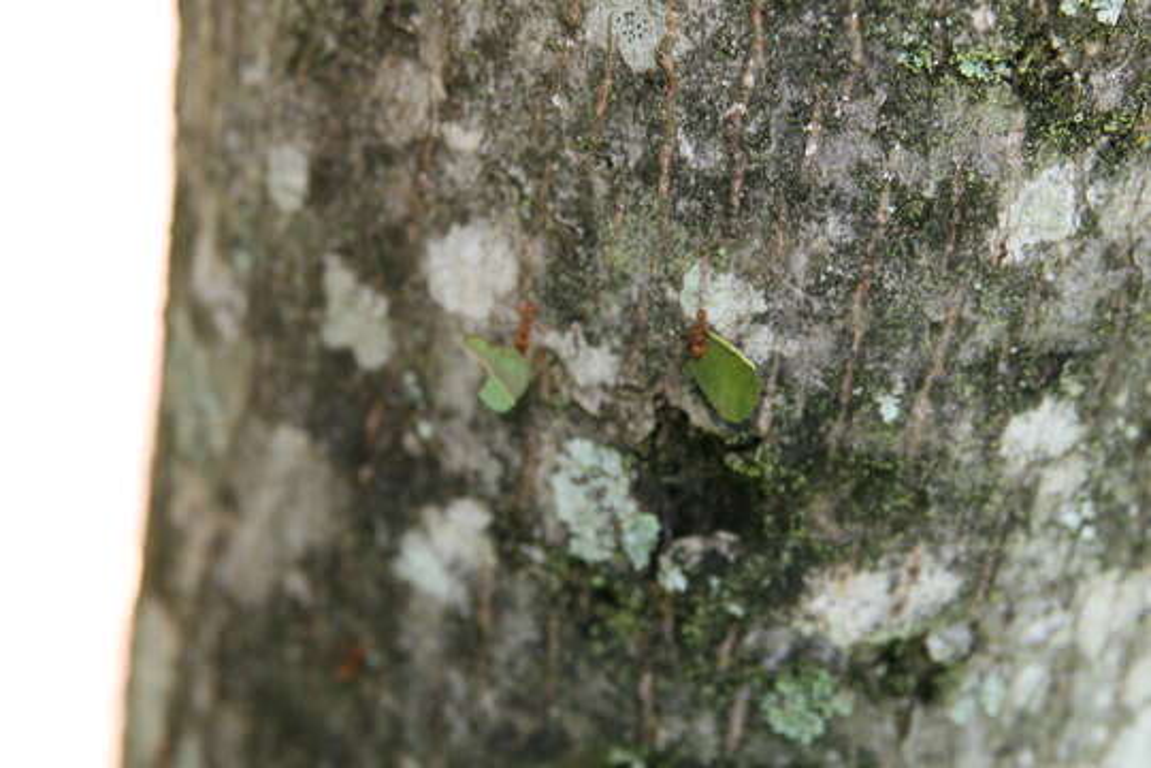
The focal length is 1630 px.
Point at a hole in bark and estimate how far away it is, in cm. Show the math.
Position in the image: (695, 483)
Endpoints: (653, 434), (749, 534)
Span in pixels = sqrt((749 - 653)^2 + (534 - 434)^2) = 139 px
Real span ≈ 2.1 cm
Depth = focal length * real span / span in pixels = 1630 * 2.1 / 139 = 24.6 cm
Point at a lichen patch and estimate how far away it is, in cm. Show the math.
Position in the image: (278, 508)
Endpoints: (250, 604), (299, 429)
Span in pixels = sqrt((299 - 250)^2 + (604 - 429)^2) = 182 px
Real span ≈ 2.9 cm
Depth = focal length * real span / span in pixels = 1630 * 2.9 / 182 = 26.0 cm
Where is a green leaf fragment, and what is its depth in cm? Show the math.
Position in the image: (727, 378)
Endpoints: (708, 331), (747, 417)
Span in pixels = sqrt((747 - 708)^2 + (417 - 331)^2) = 94 px
Real span ≈ 1.4 cm
Depth = focal length * real span / span in pixels = 1630 * 1.4 / 94 = 24.3 cm
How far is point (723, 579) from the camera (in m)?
0.252
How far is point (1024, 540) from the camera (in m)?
0.256
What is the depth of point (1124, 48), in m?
0.232
